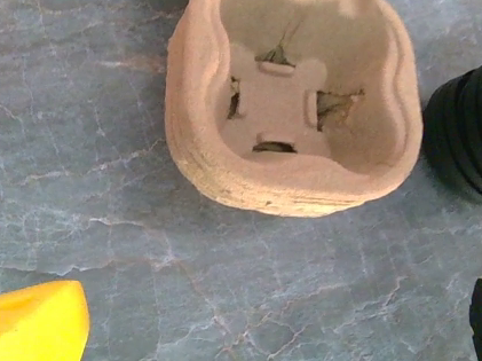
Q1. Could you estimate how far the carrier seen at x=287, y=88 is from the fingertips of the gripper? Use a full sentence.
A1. The distance from the fingertips to the carrier seen at x=287, y=88 is 5.7 inches.

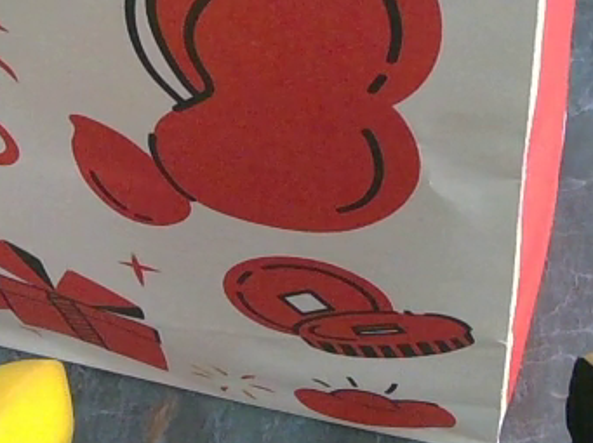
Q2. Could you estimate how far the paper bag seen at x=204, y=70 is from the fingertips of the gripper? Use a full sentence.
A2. The distance from the fingertips to the paper bag seen at x=204, y=70 is 1.9 inches.

